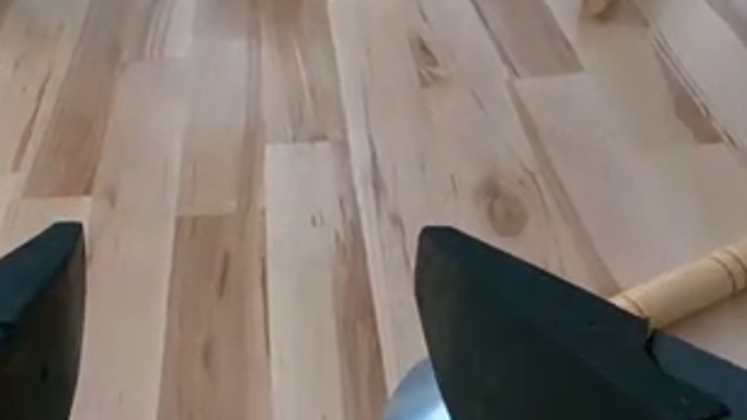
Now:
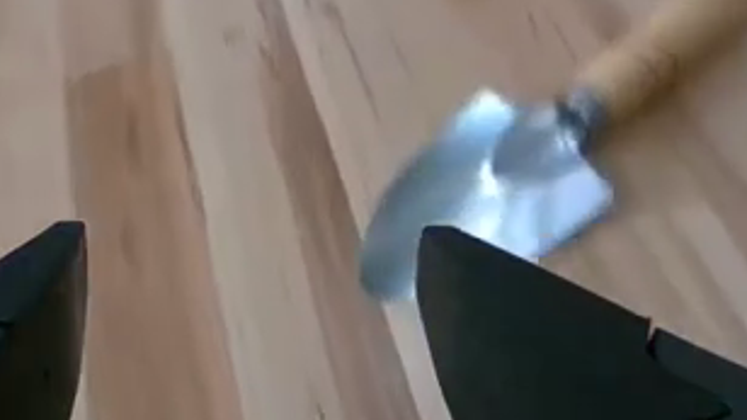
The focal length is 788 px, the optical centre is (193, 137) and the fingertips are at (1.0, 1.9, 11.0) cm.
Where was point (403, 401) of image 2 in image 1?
out of view
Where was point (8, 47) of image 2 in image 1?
[135, 178]
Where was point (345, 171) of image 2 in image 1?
[385, 345]
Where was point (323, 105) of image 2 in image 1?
[377, 291]
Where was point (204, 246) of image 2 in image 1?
[267, 372]
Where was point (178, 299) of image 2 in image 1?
[240, 407]
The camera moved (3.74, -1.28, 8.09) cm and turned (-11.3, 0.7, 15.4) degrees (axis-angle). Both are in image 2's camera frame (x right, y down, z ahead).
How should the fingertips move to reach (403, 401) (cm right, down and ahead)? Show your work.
Match in image 1: out of view, so can't triangulate
Depth by eye ≈ 19.8 cm
Right of the camera = (x - centre x) · depth / focal length = (403 - 193) · 19.8 / 788 = 5.3 cm
Down from the camera = (y - centre y) · depth / focal length = (401 - 137) · 19.8 / 788 = 6.6 cm
From the fingertips = (right, down, depth) - fingertips = (5.3, 6.6, 19.8) - (1.0, 1.9, 11.0) = (4.3, 4.7, 8.8) cm
Between the fingers? no
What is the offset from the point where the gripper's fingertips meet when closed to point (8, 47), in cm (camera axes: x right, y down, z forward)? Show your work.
Match in image 1: (135, 178)
Lens distortion: small
Corrected for the turn = (135, 178) rotated by (11.3, -0.7, -15.4) degrees = (117, 39)
Parallax in x = 117 - 8 = 109 px
Pixels from centre = 117 - 193 = -76 px
Depth = (focal length · move right - pixels from centre · move ahead) / parallax = (788 · 3.74 - (-76) · 8.09) / 109 = (2947.12 - (-614.84)) / 109 = 3561.96 / 109 = 32.7 cm
Right of the camera = (x - centre x) · depth / focal length = (8 - 193) · 32.7 / 788 = -7.7 cm
Down from the camera = (y - centre y) · depth / focal length = (47 - 137) · 32.7 / 788 = -3.7 cm
From the fingertips = (right, down, depth) - fingertips = (-7.7, -3.7, 32.7) - (1.0, 1.9, 11.0) = (-8.7, -5.6, 21.7) cm
Between the fingers? no
